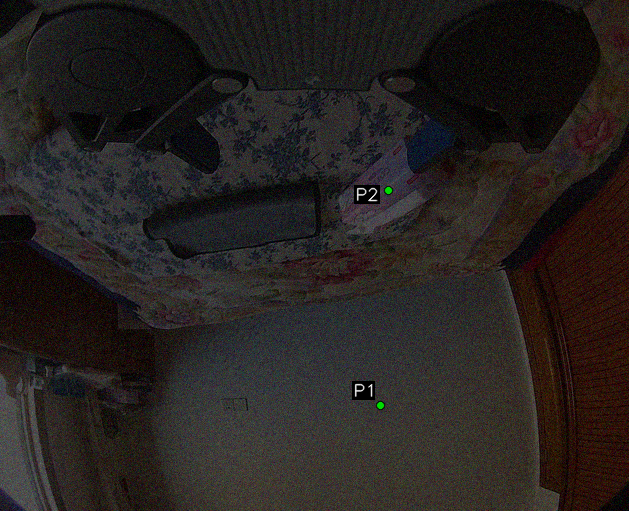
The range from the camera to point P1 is one hundred fifty-one centimetres.
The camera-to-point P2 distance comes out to thirty-nine centimetres.
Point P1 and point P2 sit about one hundred fifty-eight centimetres from each other.
